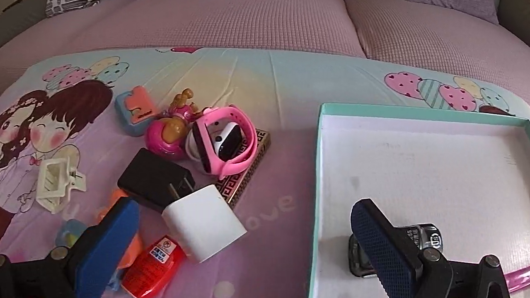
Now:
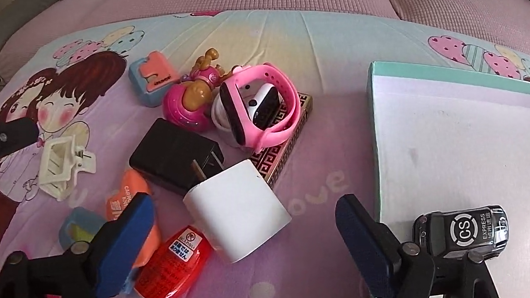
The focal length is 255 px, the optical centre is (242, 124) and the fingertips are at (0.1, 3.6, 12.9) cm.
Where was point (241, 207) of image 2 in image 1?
[207, 222]
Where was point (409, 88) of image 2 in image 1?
[357, 124]
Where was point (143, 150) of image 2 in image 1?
[128, 174]
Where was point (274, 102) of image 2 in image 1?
[237, 137]
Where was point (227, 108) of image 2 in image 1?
[198, 142]
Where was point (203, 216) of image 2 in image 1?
[177, 228]
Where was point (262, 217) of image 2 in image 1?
[223, 230]
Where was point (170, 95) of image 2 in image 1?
[152, 129]
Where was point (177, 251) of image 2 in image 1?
[156, 255]
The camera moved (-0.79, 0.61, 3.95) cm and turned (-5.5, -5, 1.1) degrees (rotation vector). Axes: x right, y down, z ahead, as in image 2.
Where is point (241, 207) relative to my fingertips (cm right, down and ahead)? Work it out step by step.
Match in image 1: (207, 222)
Lens distortion: too large to triangulate
Depth by eye ~ 11.9 cm
Right of the camera = (x - centre x) * depth / focal length = (241 - 242) * 11.9 / 255 = 0.0 cm
Down from the camera = (y - centre y) * depth / focal length = (207 - 124) * 11.9 / 255 = 3.9 cm
Offset = (right, down, depth) - fingertips = (0.0, 3.9, 11.9) - (0.1, 3.6, 12.9) = (-0.1, 0.3, -1.0) cm
Between the fingers? yes
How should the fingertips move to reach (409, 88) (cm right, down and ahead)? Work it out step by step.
Match in image 1: (357, 124)
Lens distortion: too large to triangulate
Depth by eye ~ 17.1 cm
Right of the camera ~ 13.3 cm
Down from the camera ~ -2.9 cm
Offset = (right, down, depth) - fingertips = (13.3, -2.9, 17.1) - (0.1, 3.6, 12.9) = (13.2, -6.5, 4.2) cm
Between the fingers? no
